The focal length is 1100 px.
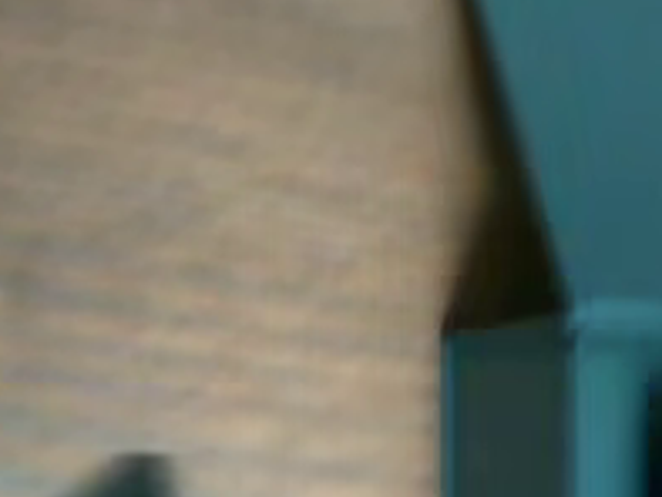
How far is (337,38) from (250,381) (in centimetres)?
10.7

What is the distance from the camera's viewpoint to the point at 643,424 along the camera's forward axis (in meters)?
0.352

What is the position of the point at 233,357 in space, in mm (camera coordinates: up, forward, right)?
(-30, 317, -26)

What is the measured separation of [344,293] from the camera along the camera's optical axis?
32.9 cm

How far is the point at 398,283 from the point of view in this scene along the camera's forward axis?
33.4 centimetres

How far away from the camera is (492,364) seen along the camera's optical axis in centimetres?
30.2

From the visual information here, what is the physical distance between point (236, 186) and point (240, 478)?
0.082 metres

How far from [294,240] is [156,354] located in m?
0.051

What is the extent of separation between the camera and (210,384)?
0.314 m

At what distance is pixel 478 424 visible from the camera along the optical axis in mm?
306

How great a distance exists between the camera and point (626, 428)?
1.151ft

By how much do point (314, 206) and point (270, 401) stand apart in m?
0.058

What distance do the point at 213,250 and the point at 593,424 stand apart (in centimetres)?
13.2

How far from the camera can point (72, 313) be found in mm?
304

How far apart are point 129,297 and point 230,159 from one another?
49 millimetres

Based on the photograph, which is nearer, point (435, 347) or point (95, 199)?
point (95, 199)

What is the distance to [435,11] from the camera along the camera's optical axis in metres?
0.349

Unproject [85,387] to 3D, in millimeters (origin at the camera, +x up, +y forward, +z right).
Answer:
(-36, 304, -64)

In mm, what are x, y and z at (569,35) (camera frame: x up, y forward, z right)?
(64, 317, 72)
